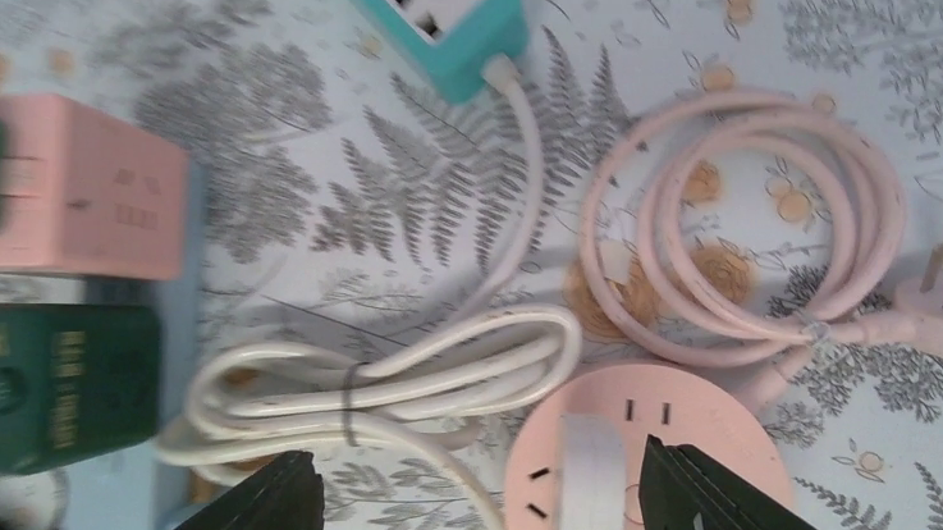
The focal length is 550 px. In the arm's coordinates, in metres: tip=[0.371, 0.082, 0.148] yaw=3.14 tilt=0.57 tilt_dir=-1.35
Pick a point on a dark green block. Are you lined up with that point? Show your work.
Dark green block: pixel (46, 366)
Spot straight below the gripper: (538, 410)
Gap right in the image ≈ -0.157 m
Gap up in the image ≈ 0.019 m
Image right, in the arm's axes = (cos(yaw), sin(yaw)) = (cos(3.14), sin(3.14)) = (-1.000, 0.002)
Image up, in the arm's axes = (-sin(yaw), cos(yaw)) = (-0.002, -1.000)
Move = gap right × image right + gap up × image up = -0.157 × (-1.000, 0.002) + 0.019 × (-0.002, -1.000) = (0.157, -0.019) m
Target = tip + move = (0.371, 0.082) + (0.157, -0.019) = (0.528, 0.063) m
Distance to move = √(0.157² + (-0.019)²) = 0.158 m
Lined up (within 0.02 m)? 0.158 ≥ 0.02, so no
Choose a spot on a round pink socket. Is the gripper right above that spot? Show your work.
Round pink socket: pixel (660, 402)
Spot straight below the gripper: (538, 410)
Gap right in the image ≈ 0.044 m
Gap up in the image ≈ 0.003 m
Image right, in the arm's axes = (cos(yaw), sin(yaw)) = (cos(3.14), sin(3.14)) = (-1.000, 0.002)
Image up, in the arm's axes = (-sin(yaw), cos(yaw)) = (-0.002, -1.000)
Move = gap right × image right + gap up × image up = 0.044 × (-1.000, 0.002) + 0.003 × (-0.002, -1.000) = (-0.044, -0.003) m
Target = tip + move = (0.371, 0.082) + (-0.044, -0.003) = (0.327, 0.079) m
Distance to move = √((-0.044)² + (-0.003)²) = 0.044 m
Lined up (within 0.02 m)? 0.044 ≥ 0.02, so no
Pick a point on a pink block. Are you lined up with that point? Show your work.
Pink block: pixel (92, 174)
Spot straight below the gripper: (538, 410)
Gap right in the image ≈ -0.152 m
Gap up in the image ≈ 0.086 m
Image right, in the arm's axes = (cos(yaw), sin(yaw)) = (cos(3.14), sin(3.14)) = (-1.000, 0.002)
Image up, in the arm's axes = (-sin(yaw), cos(yaw)) = (-0.002, -1.000)
Move = gap right × image right + gap up × image up = -0.152 × (-1.000, 0.002) + 0.086 × (-0.002, -1.000) = (0.152, -0.086) m
Target = tip + move = (0.371, 0.082) + (0.152, -0.086) = (0.523, -0.004) m
Distance to move = √(0.152² + (-0.086)²) = 0.175 m
Lined up (within 0.02 m)? 0.175 ≥ 0.02, so no
